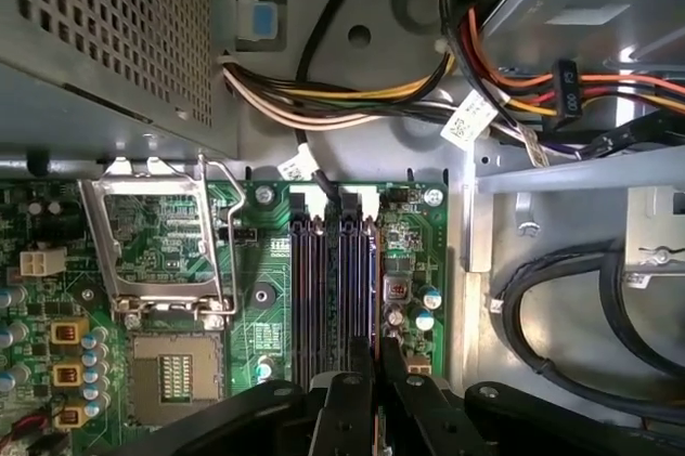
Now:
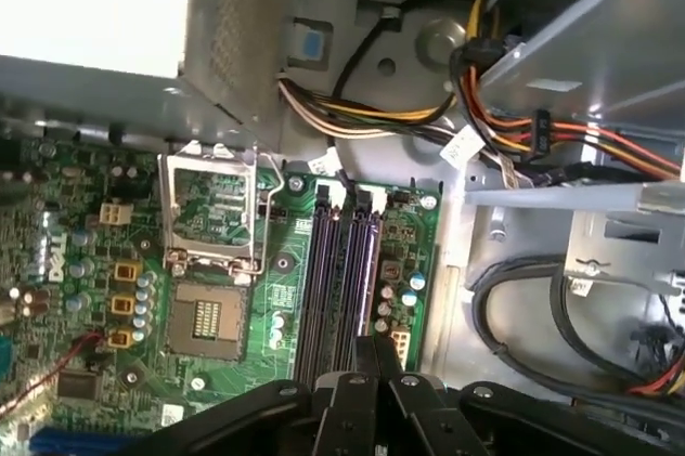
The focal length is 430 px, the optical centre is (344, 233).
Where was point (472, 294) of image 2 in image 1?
[500, 302]
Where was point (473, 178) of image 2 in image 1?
[484, 159]
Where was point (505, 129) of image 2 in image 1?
[520, 91]
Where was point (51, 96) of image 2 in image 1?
out of view
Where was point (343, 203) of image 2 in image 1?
[324, 212]
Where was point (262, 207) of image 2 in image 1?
[224, 230]
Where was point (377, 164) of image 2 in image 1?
[363, 157]
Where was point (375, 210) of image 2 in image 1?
[367, 216]
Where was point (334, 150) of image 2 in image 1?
[306, 147]
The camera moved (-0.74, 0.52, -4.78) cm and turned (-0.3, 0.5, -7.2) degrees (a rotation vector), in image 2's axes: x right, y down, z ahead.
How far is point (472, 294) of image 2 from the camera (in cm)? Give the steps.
Match in image 1: (500, 302)
Lens distortion: small
Corrected for the turn = (500, 302) rotated by (0.3, -0.5, 7.2) degrees = (486, 318)
Parallax in y = 318 - 294 = 24 px
Pixels from centre = 318 - 233 = 85 px
Depth = (focal length × move down - pixels from centre × move ahead) / parallax = (430 × 0.52 - 85 × (-4.78)) / 24 = (223.6 - (-406.3)) / 24 = 629.9 / 24 = 26.2 cm
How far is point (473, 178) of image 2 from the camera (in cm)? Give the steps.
Match in image 1: (484, 159)
Lens distortion: small
Corrected for the turn = (484, 159) rotated by (0.3, -0.5, 7.2) degrees = (488, 175)
Parallax in x = 488 - 473 = 15 px
Pixels from centre = 488 - 344 = 144 px
Depth = (focal length × move right - pixels from centre × move ahead) / parallax = (430 × (-0.74) - 144 × (-4.78)) / 15 = (-318.2 - (-688.32)) / 15 = 370.12 / 15 = 24.7 cm
